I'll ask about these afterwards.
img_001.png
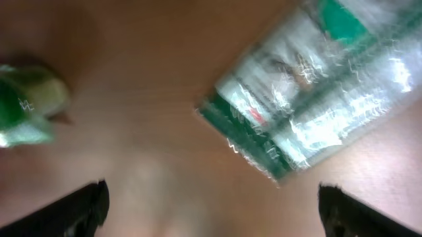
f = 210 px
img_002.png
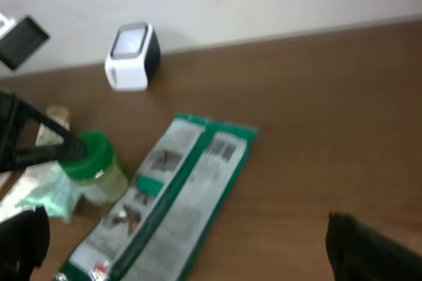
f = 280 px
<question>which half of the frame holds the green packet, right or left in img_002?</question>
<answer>left</answer>
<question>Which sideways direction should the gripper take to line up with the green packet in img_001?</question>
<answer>right</answer>
